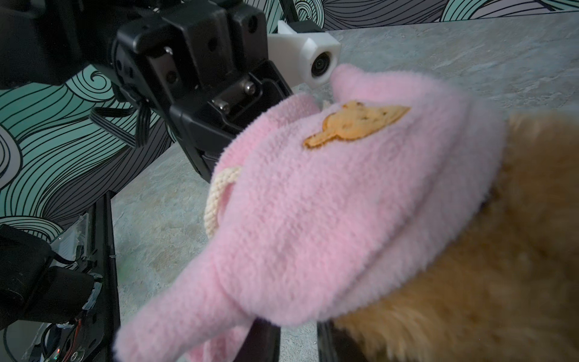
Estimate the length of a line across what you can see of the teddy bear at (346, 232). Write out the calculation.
Actual size: about 11.5 cm
Edge pixels: (346, 64), (346, 332)
Size in the image = 332 - 64 = 268 px
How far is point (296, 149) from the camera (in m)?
0.068
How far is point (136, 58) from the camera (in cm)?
8.7
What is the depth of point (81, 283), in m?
0.300
